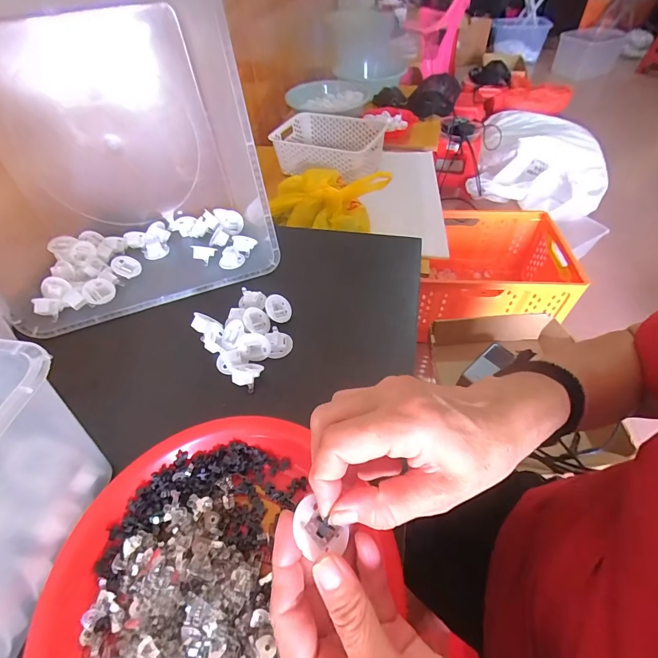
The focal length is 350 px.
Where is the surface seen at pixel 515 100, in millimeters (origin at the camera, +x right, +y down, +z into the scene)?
(1154, -1417, 2194)

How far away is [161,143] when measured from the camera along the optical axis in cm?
46.3

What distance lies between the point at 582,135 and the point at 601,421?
2.067 meters

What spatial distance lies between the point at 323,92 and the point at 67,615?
1587 mm

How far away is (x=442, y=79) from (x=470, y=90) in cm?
102.5

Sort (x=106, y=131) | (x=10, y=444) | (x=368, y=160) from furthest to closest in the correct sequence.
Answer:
(x=368, y=160)
(x=106, y=131)
(x=10, y=444)

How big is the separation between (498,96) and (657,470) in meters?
2.555

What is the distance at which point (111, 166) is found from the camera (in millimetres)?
468

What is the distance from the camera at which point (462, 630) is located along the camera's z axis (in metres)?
0.403

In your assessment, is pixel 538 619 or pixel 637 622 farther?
pixel 538 619

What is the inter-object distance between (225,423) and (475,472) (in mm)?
206

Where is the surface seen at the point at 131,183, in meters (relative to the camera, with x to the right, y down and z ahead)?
(-0.270, -0.199, 0.485)

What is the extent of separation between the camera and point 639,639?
202 millimetres

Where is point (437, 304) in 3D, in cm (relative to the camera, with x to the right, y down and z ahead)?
(35.1, -7.8, 113.8)

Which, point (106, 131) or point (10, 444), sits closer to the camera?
point (10, 444)

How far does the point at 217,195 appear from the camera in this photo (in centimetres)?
51.7

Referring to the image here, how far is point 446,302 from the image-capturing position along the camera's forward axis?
112.7 cm

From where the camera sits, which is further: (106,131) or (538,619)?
(106,131)

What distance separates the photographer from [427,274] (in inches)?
32.14

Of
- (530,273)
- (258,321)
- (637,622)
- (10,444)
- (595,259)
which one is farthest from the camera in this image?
(595,259)

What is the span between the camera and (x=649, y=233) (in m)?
1.691

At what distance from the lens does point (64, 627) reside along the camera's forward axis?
232mm

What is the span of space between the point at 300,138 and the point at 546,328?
93.8 cm
